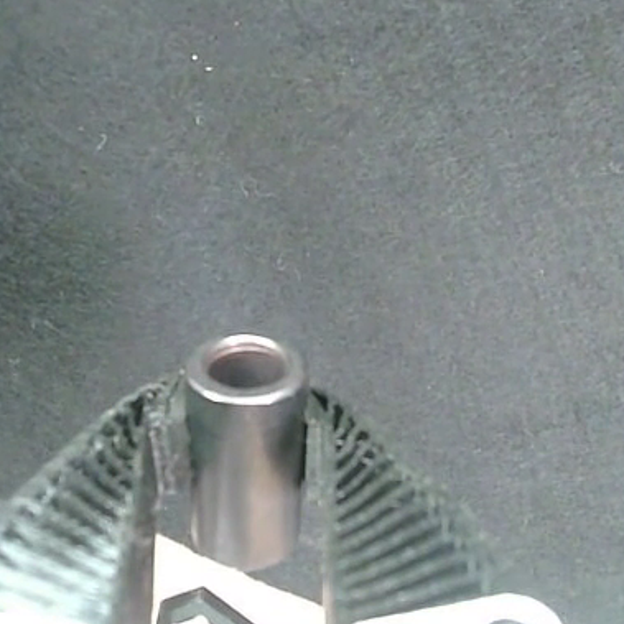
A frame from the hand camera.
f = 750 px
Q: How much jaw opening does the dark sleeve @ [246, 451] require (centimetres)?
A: 1.8
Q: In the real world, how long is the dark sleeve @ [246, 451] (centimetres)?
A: 4.2
